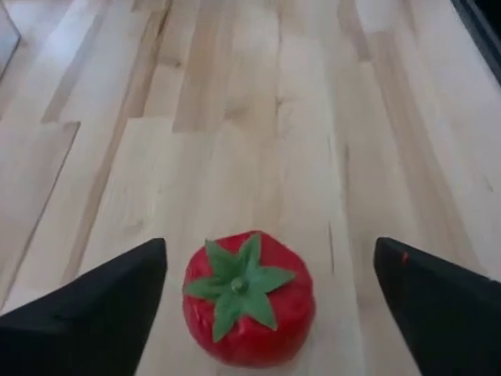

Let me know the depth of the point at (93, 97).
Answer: The depth is 32.2 cm.
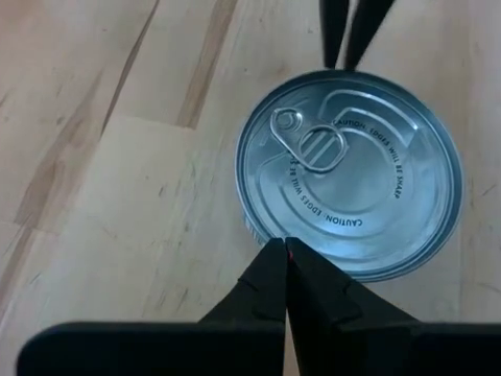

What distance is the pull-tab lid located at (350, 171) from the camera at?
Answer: Estimated at 13.0 cm.
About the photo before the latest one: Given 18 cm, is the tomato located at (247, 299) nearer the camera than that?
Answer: yes
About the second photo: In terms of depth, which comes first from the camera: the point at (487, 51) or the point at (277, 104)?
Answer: The point at (277, 104) is closer.
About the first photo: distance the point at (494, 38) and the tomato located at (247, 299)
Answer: approx 34.1 cm
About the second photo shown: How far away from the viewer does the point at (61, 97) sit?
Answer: It's roughly 17.1 cm from the lens.
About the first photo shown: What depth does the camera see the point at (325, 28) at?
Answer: 35.2 cm.
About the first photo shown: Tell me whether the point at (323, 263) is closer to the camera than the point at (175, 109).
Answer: yes
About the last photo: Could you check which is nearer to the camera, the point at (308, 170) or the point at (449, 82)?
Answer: I'd say the point at (308, 170).
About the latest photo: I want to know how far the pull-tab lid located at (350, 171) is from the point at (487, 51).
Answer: They're about 13.0 cm apart.
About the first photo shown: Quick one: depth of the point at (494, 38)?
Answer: I'd say 31.8 cm.
